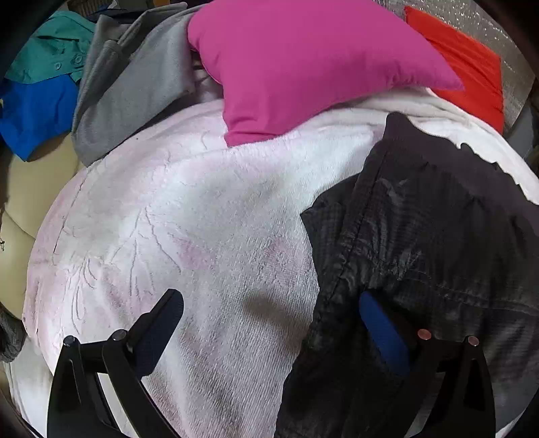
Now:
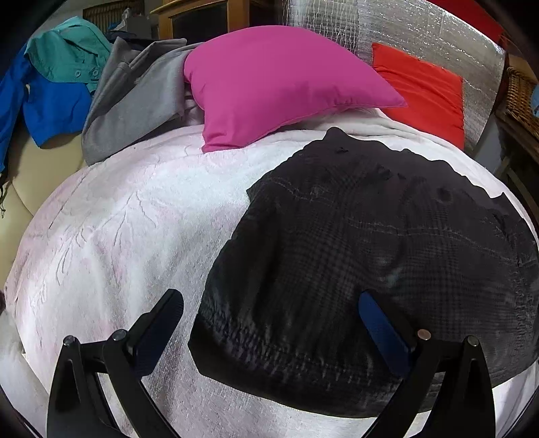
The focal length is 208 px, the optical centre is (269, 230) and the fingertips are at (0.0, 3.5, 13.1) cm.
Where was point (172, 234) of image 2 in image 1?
[206, 288]
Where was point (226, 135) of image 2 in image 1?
[257, 121]
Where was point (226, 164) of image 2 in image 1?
[264, 166]
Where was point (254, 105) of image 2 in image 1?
[295, 81]
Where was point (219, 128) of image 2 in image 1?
[246, 111]
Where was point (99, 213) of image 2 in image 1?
[105, 237]
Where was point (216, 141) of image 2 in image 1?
[243, 128]
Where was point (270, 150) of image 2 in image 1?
[321, 144]
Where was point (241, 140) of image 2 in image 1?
[278, 127]
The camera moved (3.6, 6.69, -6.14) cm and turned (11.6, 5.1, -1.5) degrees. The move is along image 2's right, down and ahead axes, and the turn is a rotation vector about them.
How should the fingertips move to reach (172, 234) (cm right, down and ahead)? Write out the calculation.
Match in image 1: (206, 288)
Lens distortion: small
With the camera's turn undone = (206, 288) rotated by (-11.6, -5.1, 1.5) degrees = (177, 338)
Shift in y = 338 - 234 = 104 px
Pixels from centre = 338 - 230 = 108 px
Depth = (focal length * move down - pixels from centre * move ahead) / shift = (208 * 6.69 - 108 * (-6.14)) / 104 = (1391.52 - (-663.12)) / 104 = 2054.64 / 104 = 19.8 cm
Right of the camera ≈ -10.0 cm
Down from the camera ≈ 0.4 cm
From the fingertips = (right, down, depth) - fingertips = (-10.0, 0.4, 19.8) - (0.0, 3.5, 13.1) = (-10.0, -3.1, 6.7) cm
Would closing now pinch that exact spot? no
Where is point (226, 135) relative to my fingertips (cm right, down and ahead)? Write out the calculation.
Match in image 1: (257, 121)
Lens distortion: noticeable, but triangulation still works here
With the camera's turn undone = (257, 121) rotated by (-11.6, -5.1, 1.5) degrees = (242, 169)
Shift in y = 169 - 135 = 34 px
Pixels from centre = 169 - 230 = -61 px
Depth = (focal length * move down - pixels from centre * move ahead) / shift = (208 * 6.69 - (-61) * (-6.14)) / 34 = (1391.52 - 374.54) / 34 = 1016.98 / 34 = 29.9 cm
Right of the camera ≈ -6.8 cm
Down from the camera ≈ -14.9 cm
From the fingertips = (right, down, depth) - fingertips = (-6.8, -14.9, 29.9) - (0.0, 3.5, 13.1) = (-6.8, -18.4, 16.8) cm
Would closing now pinch that exact spot? no
